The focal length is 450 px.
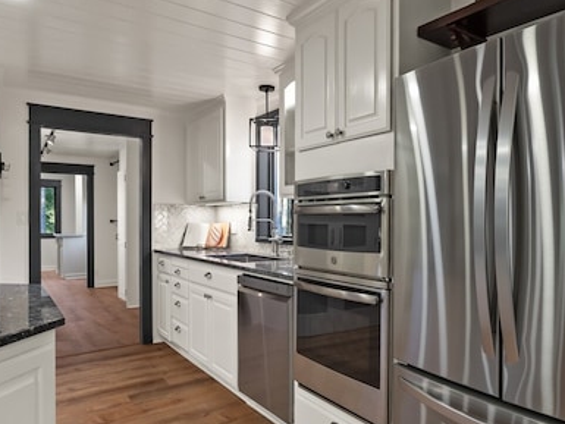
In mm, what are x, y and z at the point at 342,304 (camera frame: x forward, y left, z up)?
(1942, -269, -404)

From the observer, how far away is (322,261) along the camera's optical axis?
2.07 metres

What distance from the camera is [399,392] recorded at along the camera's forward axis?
1.54m

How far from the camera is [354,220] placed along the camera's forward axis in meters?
1.89

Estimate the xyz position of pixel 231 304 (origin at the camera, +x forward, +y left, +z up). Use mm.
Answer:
(3011, 323, -608)

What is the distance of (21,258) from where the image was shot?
4.07 meters

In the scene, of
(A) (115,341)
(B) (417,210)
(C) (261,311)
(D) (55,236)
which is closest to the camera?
(B) (417,210)

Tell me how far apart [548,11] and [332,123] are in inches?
37.9

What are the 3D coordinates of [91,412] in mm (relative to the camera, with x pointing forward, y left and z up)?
(2938, 1164, -1247)

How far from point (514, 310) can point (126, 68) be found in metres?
3.19

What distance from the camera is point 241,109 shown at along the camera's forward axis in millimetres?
4050

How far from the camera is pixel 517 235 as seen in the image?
3.66 ft

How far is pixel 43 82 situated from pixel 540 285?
400 centimetres

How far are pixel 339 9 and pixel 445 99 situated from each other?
929 millimetres

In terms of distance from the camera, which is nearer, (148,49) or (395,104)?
(395,104)

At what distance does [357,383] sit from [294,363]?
54 centimetres

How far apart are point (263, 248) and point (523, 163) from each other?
115 inches

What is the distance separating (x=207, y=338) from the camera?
11.0ft

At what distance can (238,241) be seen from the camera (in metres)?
4.29

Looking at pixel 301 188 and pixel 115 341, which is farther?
pixel 115 341

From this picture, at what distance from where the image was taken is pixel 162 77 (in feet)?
11.9

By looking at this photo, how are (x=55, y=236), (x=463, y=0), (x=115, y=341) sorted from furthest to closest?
(x=55, y=236), (x=115, y=341), (x=463, y=0)

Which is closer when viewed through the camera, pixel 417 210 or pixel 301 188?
pixel 417 210
